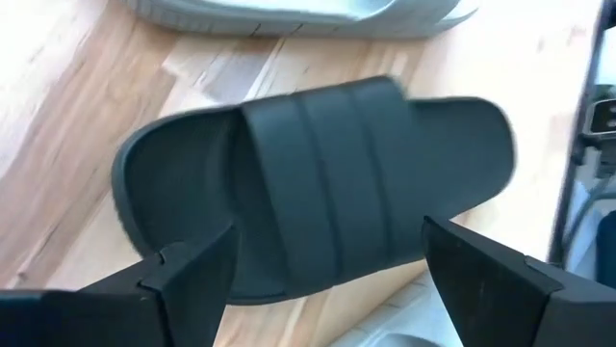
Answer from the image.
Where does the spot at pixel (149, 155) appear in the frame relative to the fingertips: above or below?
above
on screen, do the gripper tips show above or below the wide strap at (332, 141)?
below
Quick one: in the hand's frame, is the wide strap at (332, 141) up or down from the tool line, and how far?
up 0.8 in
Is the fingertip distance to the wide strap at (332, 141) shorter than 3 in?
yes
